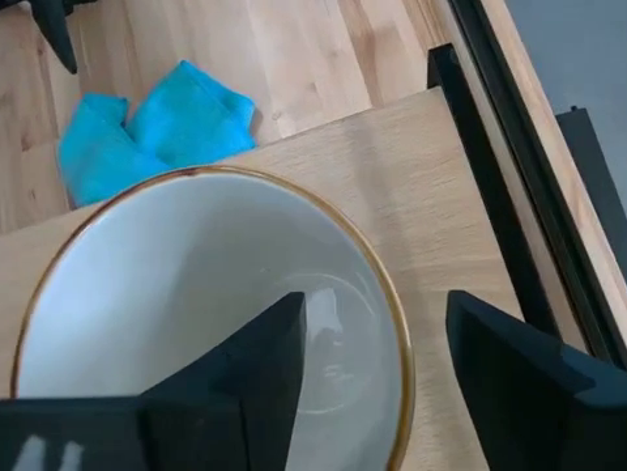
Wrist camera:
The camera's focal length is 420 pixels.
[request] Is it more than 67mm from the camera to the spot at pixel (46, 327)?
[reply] yes
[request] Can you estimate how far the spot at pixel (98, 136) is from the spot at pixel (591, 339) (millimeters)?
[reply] ~453mm
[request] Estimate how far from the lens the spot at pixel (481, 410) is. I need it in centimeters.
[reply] ~8.3cm
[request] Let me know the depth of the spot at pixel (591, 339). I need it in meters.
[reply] ~0.306m
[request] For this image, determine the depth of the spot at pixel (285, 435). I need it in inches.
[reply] ~3.3in
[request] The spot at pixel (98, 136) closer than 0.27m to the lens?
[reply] no
